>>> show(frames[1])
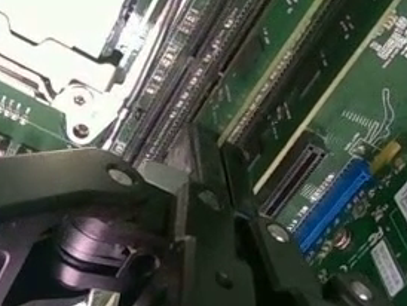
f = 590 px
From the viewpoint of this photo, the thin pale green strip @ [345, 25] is 6.4 inches away.
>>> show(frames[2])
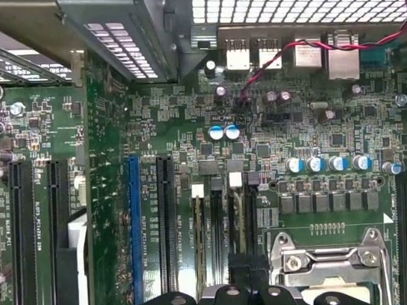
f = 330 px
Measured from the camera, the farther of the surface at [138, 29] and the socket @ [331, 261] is the socket @ [331, 261].
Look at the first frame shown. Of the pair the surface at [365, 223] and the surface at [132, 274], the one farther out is the surface at [365, 223].
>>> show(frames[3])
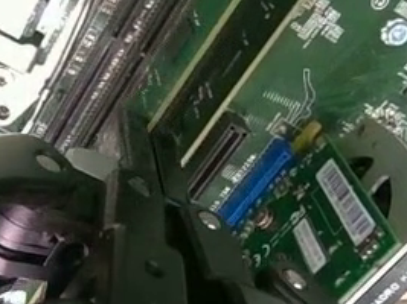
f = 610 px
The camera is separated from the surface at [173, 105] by 7.3 inches.
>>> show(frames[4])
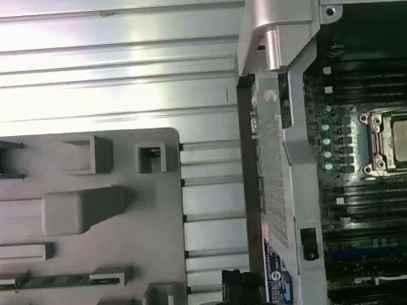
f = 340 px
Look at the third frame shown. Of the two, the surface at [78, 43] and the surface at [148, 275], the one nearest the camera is the surface at [148, 275].
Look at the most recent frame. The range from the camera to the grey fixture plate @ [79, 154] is 14.5 inches.
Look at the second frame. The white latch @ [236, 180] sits 7.0 inches from the camera.
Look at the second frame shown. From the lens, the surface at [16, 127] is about 7.8 inches away.
